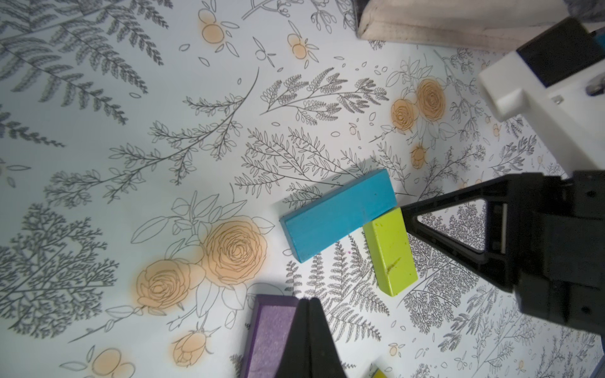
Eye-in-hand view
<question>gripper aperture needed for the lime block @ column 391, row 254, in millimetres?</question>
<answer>33 mm</answer>
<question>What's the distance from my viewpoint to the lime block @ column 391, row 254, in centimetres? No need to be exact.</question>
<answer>16 cm</answer>
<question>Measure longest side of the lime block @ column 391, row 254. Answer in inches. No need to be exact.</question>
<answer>2 in</answer>
